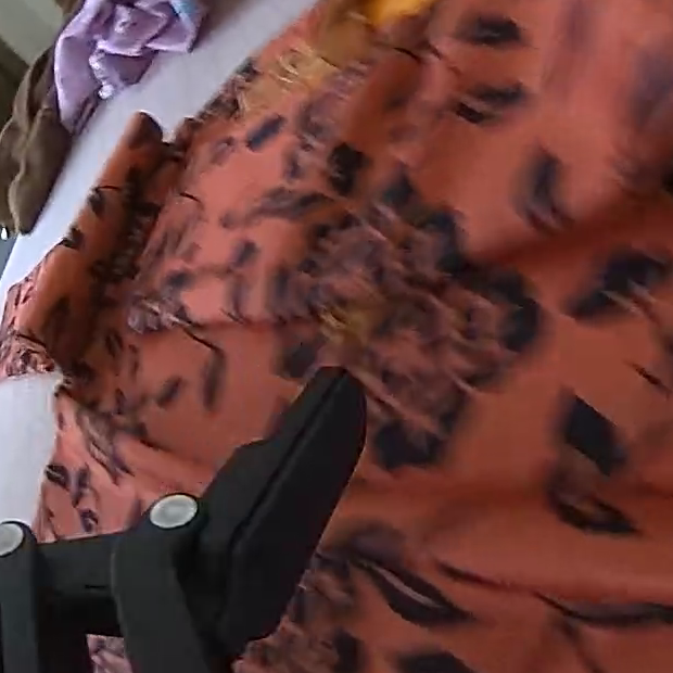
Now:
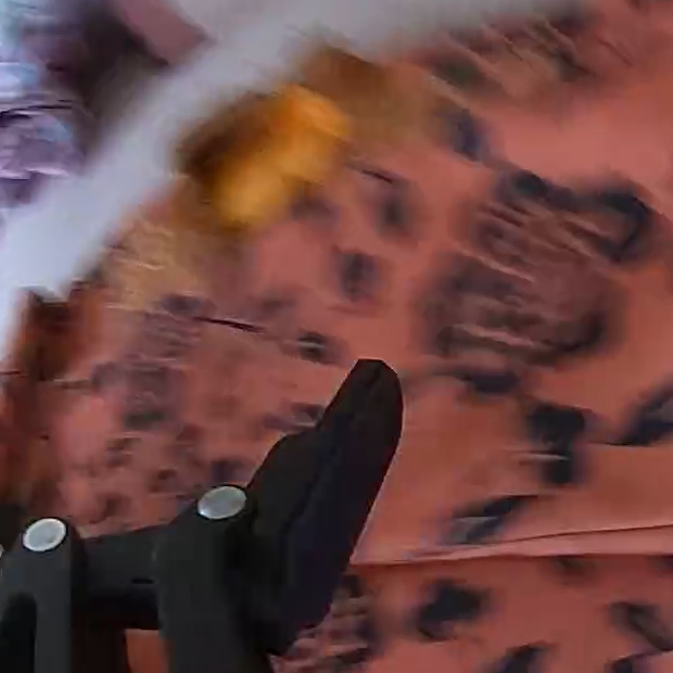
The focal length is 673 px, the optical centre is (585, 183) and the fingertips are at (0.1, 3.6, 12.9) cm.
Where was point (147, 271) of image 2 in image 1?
[281, 85]
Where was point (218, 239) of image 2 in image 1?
[367, 37]
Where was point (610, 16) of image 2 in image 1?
out of view
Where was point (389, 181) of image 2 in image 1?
out of view
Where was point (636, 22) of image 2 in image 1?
out of view
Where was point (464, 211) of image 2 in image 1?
out of view
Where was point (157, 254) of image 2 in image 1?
[294, 68]
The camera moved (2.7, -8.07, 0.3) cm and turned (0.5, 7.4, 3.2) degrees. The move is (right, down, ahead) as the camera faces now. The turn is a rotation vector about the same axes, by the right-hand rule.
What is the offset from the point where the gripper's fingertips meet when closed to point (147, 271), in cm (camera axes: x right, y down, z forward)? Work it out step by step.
Same point in image 1: (281, 85)
Lens distortion: too large to triangulate
Depth ≈ 28.2 cm
Right of the camera ≈ -21.9 cm
Down from the camera ≈ 4.4 cm
From the fingertips = (right, down, depth) - fingertips = (-21.9, 4.4, 28.2) - (0.1, 3.6, 12.9) = (-22.0, 0.8, 15.3) cm
Between the fingers? no
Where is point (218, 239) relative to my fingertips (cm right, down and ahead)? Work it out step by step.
Same point in image 1: (367, 37)
Lens distortion: too large to triangulate
Depth ≈ 26.5 cm
Right of the camera ≈ -16.2 cm
Down from the camera ≈ 2.5 cm
From the fingertips = (right, down, depth) - fingertips = (-16.2, 2.5, 26.5) - (0.1, 3.6, 12.9) = (-16.3, -1.1, 13.6) cm
Between the fingers? no
